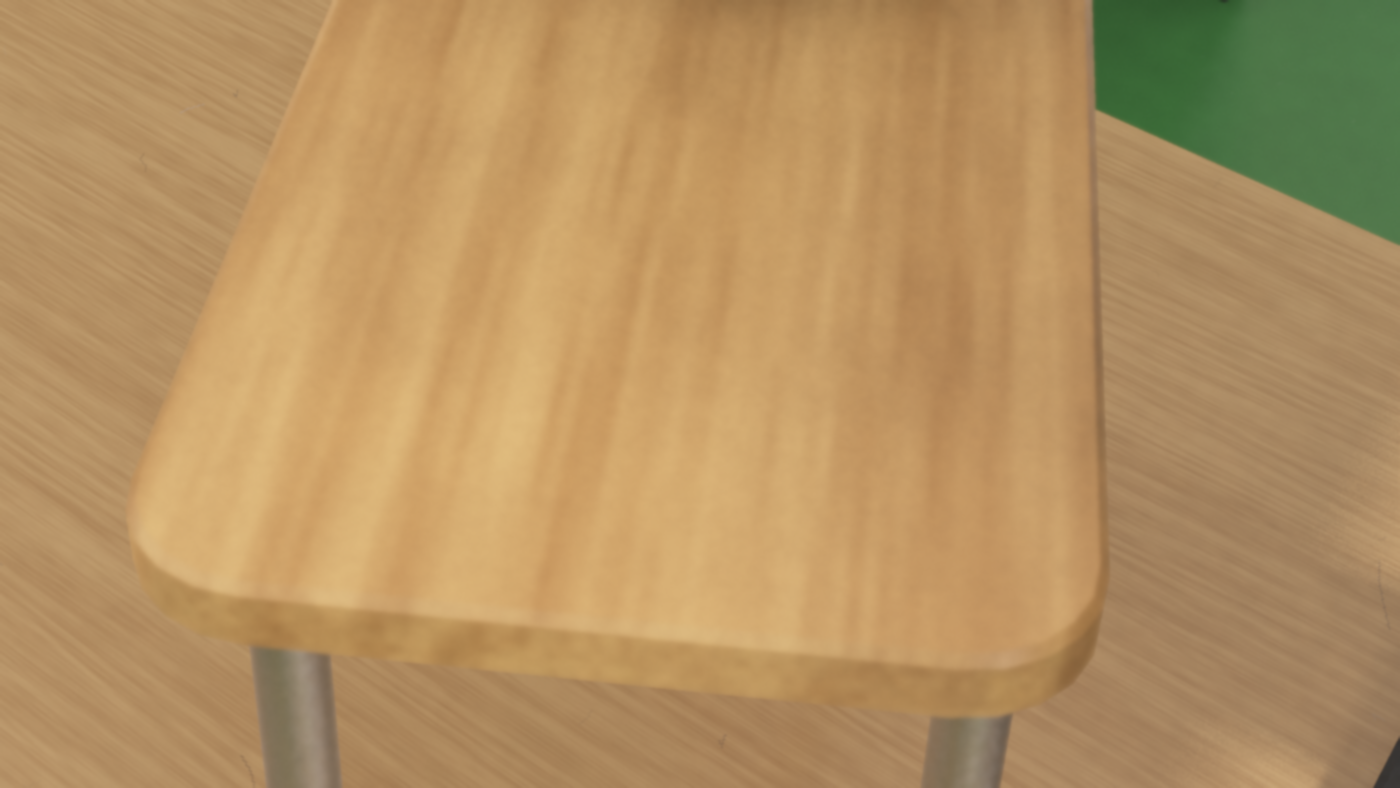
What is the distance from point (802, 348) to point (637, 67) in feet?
0.17

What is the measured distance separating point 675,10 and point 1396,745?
26.4cm

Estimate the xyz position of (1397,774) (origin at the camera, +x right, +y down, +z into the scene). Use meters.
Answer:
(0.134, 0.073, 0.471)

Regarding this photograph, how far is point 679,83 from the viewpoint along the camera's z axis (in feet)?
0.90

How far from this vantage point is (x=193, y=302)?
58.5 centimetres

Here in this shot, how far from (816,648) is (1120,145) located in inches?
18.12

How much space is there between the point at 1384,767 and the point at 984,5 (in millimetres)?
242

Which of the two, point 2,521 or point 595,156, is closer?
point 595,156

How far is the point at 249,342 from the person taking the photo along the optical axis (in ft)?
0.78

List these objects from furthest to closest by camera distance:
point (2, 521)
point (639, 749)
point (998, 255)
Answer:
point (2, 521)
point (639, 749)
point (998, 255)

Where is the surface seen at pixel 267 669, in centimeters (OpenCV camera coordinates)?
(-4.4, 2.8, 25.2)

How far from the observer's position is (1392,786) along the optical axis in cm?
46.9

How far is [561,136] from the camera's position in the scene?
26.5 centimetres

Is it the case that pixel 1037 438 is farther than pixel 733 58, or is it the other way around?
pixel 733 58

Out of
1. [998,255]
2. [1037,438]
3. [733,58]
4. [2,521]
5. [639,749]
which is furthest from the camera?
[2,521]

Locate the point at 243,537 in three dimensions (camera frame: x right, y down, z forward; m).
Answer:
(-0.040, 0.013, 0.216)

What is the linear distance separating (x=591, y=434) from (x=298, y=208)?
0.152 feet

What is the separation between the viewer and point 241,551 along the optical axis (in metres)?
0.21

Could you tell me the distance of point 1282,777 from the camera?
0.48 meters

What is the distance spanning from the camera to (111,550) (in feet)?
1.71

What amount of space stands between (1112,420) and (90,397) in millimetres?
233

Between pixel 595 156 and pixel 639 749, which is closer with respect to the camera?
pixel 595 156

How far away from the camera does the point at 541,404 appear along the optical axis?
0.23m
